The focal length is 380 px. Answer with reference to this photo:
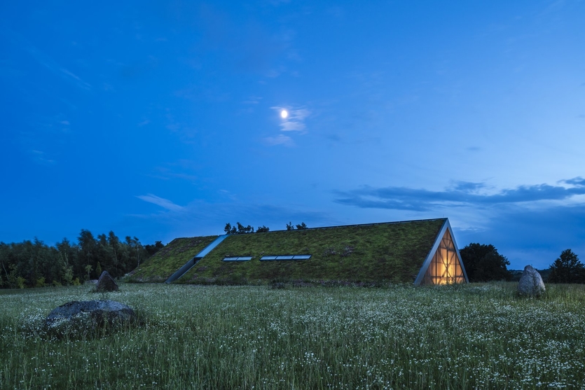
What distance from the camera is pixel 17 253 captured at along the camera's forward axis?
203 feet

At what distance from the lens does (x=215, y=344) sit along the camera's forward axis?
10320 mm

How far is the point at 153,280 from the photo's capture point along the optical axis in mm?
49312

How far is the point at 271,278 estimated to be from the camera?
40.4m

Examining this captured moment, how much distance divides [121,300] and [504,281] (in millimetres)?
35489

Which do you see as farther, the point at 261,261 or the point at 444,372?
the point at 261,261

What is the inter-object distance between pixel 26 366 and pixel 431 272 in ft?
113

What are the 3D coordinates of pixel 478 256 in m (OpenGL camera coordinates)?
(27.97, -9.25, -57.78)

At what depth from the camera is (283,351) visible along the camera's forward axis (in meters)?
9.51

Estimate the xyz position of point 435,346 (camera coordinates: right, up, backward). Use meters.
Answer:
(3.67, -3.89, -9.89)

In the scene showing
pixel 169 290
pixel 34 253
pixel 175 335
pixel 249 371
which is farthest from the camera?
pixel 34 253

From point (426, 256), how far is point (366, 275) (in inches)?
237

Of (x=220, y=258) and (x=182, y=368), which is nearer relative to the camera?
(x=182, y=368)

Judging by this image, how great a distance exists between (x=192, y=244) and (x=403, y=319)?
4970 cm

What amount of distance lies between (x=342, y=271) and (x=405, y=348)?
29.1m

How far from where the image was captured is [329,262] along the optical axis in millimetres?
41250

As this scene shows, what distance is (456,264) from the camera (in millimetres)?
41969

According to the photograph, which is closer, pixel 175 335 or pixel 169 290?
pixel 175 335

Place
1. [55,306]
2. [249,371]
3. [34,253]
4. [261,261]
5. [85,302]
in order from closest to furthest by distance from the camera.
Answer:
[249,371] → [85,302] → [55,306] → [261,261] → [34,253]

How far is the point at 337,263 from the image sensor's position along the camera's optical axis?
133 feet

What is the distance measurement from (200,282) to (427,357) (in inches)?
1504

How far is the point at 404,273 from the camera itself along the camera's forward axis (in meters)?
35.0

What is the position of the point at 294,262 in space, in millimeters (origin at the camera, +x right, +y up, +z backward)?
(237, -7662, -43406)
